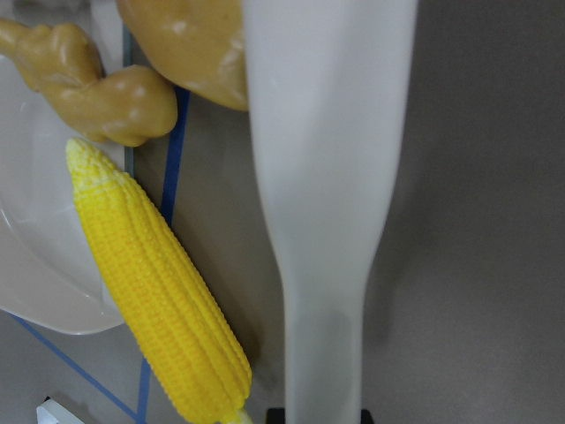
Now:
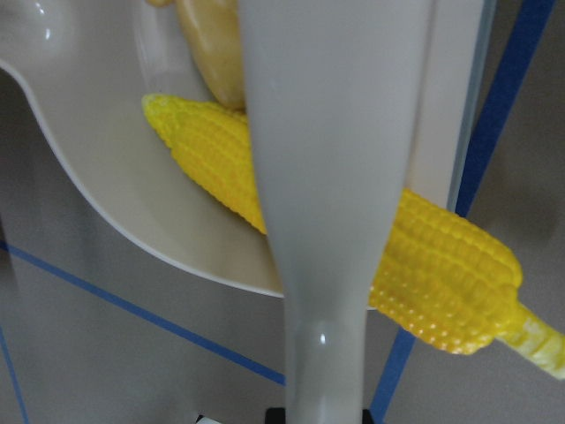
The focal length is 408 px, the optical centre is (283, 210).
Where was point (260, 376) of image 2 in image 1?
[79, 375]
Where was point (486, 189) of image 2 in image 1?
hidden
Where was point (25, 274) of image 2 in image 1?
out of view
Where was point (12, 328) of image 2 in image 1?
out of view
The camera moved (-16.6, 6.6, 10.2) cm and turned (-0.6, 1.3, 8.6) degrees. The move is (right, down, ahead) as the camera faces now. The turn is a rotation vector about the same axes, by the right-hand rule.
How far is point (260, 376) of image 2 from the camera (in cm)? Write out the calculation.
Same point in image 1: (79, 375)
Lens distortion: small
With the camera's turn undone = (79, 375) rotated by (0.6, -1.3, -8.6) degrees = (95, 401)
Parallax in x = 95 - 260 = -165 px
Pixels from centre = 95 - 283 = -188 px
Depth = (focal length * move right - pixels from centre * move ahead) / parallax = (408 * (-16.6) - (-188) * 10.2) / (-165) = (-6772.8 - (-1917.6)) / (-165) = -4855.2 / (-165) = 29.4 cm
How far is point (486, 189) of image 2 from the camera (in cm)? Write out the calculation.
Same point in image 1: hidden, so can't triangulate
Depth ≈ 17.7 cm
